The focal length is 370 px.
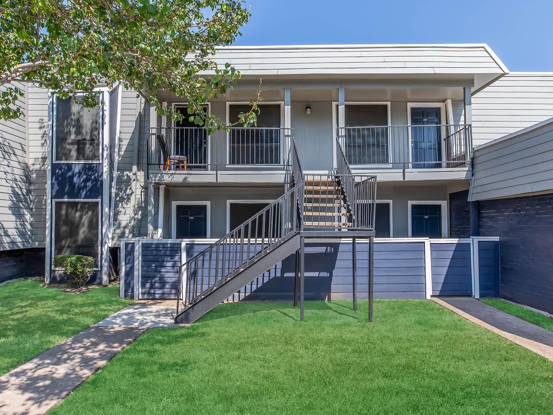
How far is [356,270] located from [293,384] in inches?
170

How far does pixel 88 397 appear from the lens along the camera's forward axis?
142 inches

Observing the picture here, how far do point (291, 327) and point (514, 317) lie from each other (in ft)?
13.1

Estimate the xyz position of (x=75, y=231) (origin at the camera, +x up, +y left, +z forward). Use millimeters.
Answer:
(-633, 5373, 9834)

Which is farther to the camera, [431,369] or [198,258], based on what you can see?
[198,258]

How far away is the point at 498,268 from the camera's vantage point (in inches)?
325

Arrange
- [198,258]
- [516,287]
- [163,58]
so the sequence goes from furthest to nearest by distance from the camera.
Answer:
1. [516,287]
2. [198,258]
3. [163,58]

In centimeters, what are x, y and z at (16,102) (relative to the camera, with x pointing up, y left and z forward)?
(311, 775, 1079)

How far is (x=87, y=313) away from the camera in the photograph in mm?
6949

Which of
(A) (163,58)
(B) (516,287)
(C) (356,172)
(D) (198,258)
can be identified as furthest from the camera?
(C) (356,172)

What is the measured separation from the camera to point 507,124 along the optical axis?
11379 millimetres

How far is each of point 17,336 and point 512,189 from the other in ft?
30.1

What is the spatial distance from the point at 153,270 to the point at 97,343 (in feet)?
9.45

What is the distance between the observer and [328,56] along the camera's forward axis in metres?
9.25

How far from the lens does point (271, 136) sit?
10539 mm

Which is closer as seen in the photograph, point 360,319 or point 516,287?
point 360,319

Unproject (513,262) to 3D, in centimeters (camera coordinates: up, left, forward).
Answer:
(-112, -484, 784)

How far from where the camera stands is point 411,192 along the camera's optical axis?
10.8 meters

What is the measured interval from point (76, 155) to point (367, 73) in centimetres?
791

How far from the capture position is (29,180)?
35.7 feet

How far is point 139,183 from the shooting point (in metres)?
10.2

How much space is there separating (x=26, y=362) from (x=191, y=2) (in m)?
5.98
